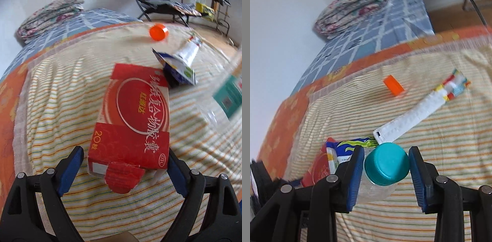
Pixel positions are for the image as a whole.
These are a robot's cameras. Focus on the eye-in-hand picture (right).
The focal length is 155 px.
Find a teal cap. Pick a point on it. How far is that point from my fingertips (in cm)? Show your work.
Where the fingertips would meet: at (385, 151), depth ≈ 12.9 cm
Teal cap: at (386, 164), depth ≈ 10.5 cm
Forward = object depth - fingertip depth = 10.5 - 12.9 = -2.4 cm
Right of the fingertips ≈ 0.0 cm
Down from the fingertips ≈ 0.3 cm
Distance = sqrt(forward^2 + right^2 + down^2) = sqrt((-2.4)^2 + 0.0^2 + 0.3^2) = 2.4 cm
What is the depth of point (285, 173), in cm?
38.8
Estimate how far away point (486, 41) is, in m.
0.307
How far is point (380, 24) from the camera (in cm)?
86.3
